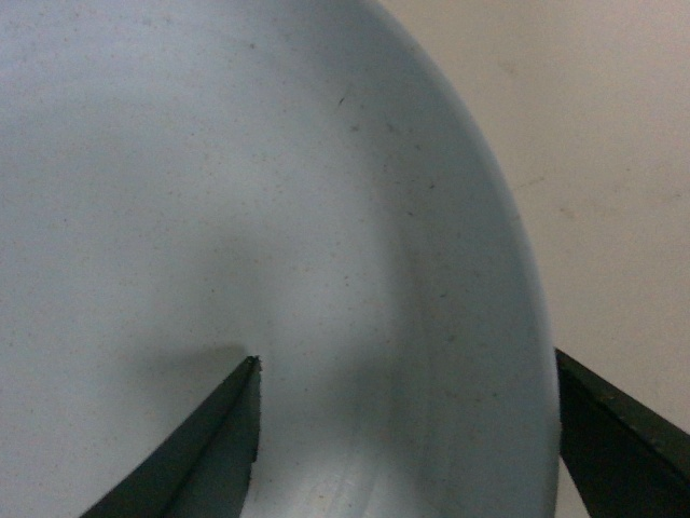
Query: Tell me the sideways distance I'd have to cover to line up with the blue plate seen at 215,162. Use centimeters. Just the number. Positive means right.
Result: -4.2
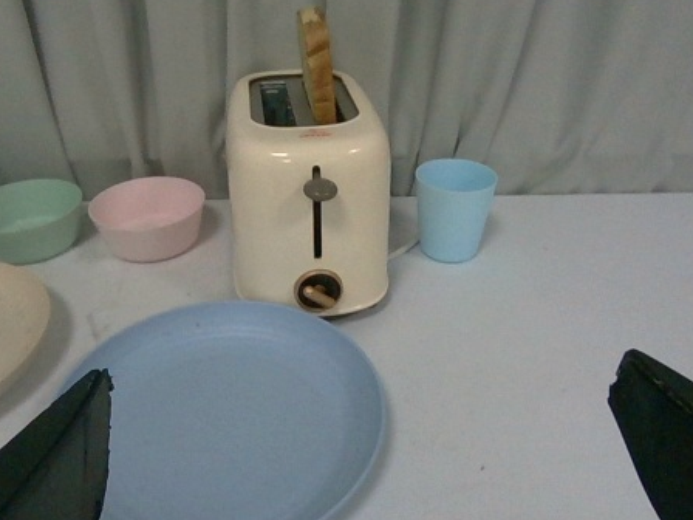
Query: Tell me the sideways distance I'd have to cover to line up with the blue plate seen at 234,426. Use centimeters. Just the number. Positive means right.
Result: -4.5
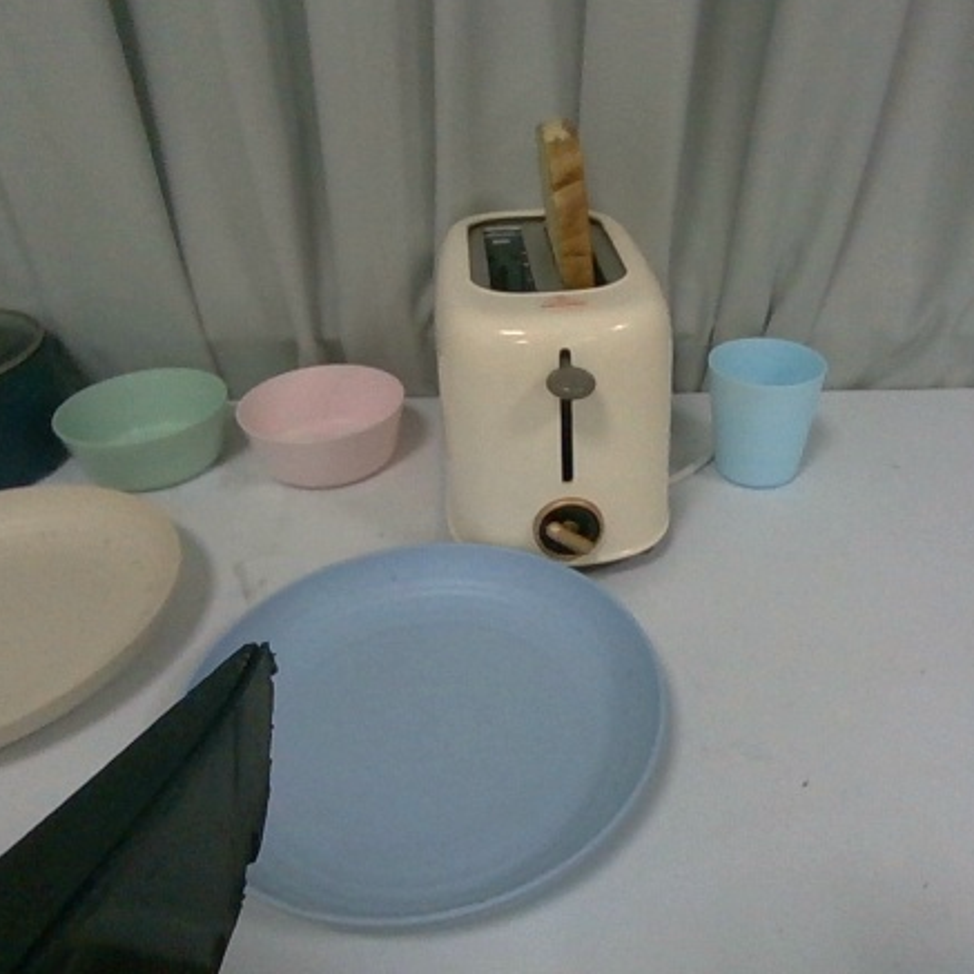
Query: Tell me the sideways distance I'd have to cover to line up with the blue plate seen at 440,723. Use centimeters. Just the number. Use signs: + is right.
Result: -5.0
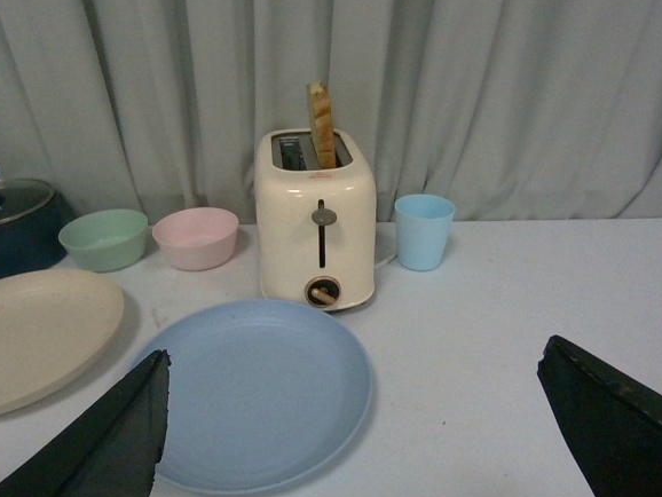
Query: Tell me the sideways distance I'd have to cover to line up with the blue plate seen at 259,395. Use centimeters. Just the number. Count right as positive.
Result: -4.6
